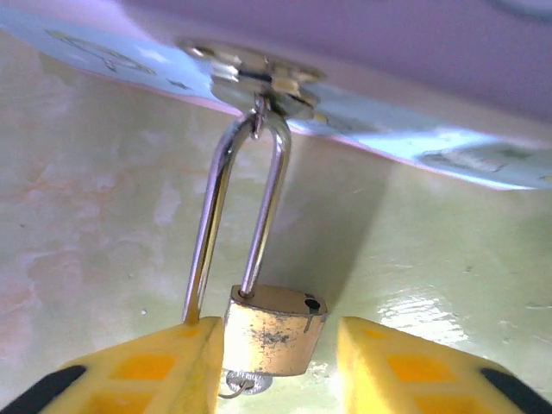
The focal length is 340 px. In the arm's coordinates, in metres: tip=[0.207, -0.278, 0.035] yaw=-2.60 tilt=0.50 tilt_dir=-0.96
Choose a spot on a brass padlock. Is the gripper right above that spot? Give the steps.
Brass padlock: at (272, 329)
Going straight down, the gripper lands at: (280, 309)
Error right in the image ≈ -0.002 m
Error up in the image ≈ -0.006 m
Image right, in the arm's axes = (cos(yaw), sin(yaw)) = (cos(-2.60), sin(-2.60)) = (-0.857, -0.516)
Image up, in the arm's axes = (-sin(yaw), cos(yaw)) = (0.516, -0.857)
Move = error right · image right + error up · image up = -0.002 · (-0.857, -0.516) + (-0.006) · (0.516, -0.857) = (-0.001, 0.006) m
Goal = tip + move = (0.207, -0.278) + (-0.001, 0.006) = (0.206, -0.272) m
Length of the move = √((-0.001)² + 0.006²) = 0.006 m
Lined up (within 0.02 m)? 0.006 < 0.02, so yes
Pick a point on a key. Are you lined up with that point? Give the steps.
Key: at (241, 381)
Going straight down, the gripper lands at: (280, 309)
Error right in the image ≈ -0.014 m
Error up in the image ≈ -0.031 m
Image right, in the arm's axes = (cos(yaw), sin(yaw)) = (cos(-2.60), sin(-2.60)) = (-0.857, -0.516)
Image up, in the arm's axes = (-sin(yaw), cos(yaw)) = (0.516, -0.857)
Move = error right · image right + error up · image up = -0.014 · (-0.857, -0.516) + (-0.031) · (0.516, -0.857) = (-0.004, 0.034) m
Goal = tip + move = (0.207, -0.278) + (-0.004, 0.034) = (0.203, -0.244) m
Length of the move = √((-0.004)² + 0.034²) = 0.034 m
Lined up (within 0.02 m)? 0.034 ≥ 0.02, so no
